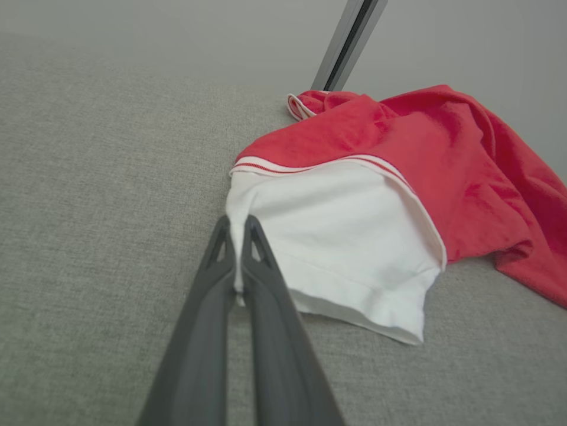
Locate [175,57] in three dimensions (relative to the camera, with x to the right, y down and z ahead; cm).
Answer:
(-22.0, -32.0, 55.4)

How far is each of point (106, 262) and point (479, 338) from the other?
21.0cm

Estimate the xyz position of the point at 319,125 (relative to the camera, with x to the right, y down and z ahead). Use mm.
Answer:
(27, -68, 228)

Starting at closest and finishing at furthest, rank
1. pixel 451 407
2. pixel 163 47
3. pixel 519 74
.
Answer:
pixel 451 407, pixel 163 47, pixel 519 74

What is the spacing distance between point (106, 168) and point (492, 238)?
0.881ft

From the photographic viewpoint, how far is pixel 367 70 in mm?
638

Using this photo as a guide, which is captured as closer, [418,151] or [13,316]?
[13,316]

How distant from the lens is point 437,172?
0.232 metres

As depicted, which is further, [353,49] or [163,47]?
[353,49]

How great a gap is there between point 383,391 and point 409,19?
26.01 inches

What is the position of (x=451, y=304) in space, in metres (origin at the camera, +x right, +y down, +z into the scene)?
(0.101, 0.055, 0.189)

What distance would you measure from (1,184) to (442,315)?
10.36 inches

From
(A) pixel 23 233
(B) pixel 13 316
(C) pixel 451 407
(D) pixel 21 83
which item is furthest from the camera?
(D) pixel 21 83

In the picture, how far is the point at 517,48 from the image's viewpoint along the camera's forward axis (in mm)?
629

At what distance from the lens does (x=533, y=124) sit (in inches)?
30.29

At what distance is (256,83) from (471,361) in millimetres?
597

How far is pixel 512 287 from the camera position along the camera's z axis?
0.714ft

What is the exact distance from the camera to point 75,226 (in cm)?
13.7

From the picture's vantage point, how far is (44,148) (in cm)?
16.3

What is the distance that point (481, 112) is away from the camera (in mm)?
279

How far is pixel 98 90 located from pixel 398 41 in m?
0.593

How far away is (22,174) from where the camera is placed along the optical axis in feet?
0.479

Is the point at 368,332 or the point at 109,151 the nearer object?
the point at 368,332
